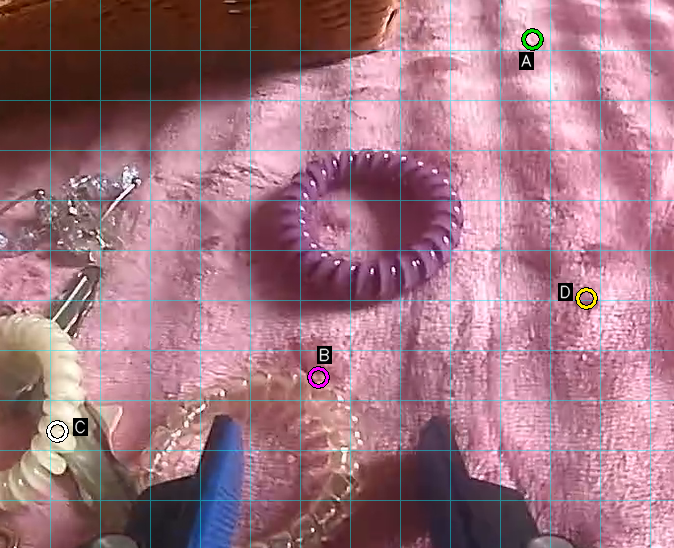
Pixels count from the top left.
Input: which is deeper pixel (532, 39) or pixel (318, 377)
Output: Pixel (532, 39), by depth.
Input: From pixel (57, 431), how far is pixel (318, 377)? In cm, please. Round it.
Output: I get 6 centimetres.
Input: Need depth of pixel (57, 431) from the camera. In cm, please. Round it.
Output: Looks like 13 centimetres.
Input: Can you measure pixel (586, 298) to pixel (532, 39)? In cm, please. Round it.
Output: That's roughly 14 centimetres.
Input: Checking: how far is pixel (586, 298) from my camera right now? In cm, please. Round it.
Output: Depth: 15 centimetres.
